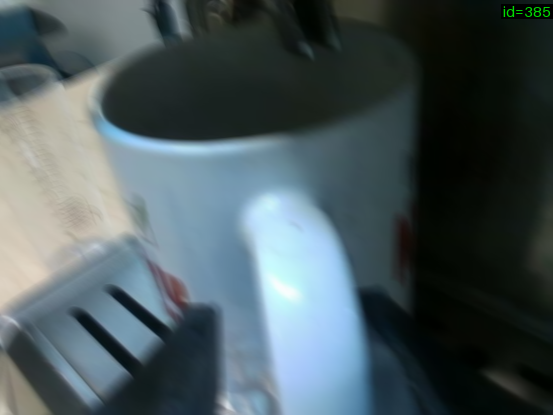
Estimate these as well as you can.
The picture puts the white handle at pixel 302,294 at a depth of 9.0cm.
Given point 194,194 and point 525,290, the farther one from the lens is point 525,290.
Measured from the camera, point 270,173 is 10.5cm away.
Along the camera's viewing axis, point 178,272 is 12.8cm out.
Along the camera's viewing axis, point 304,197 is 10.9cm out.
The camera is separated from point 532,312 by 17.4cm.
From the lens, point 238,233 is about 11.4cm away.
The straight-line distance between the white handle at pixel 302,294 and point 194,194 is 3.3cm.
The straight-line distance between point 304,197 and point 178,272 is 4.0cm.
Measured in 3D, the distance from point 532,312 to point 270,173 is 11.6cm.
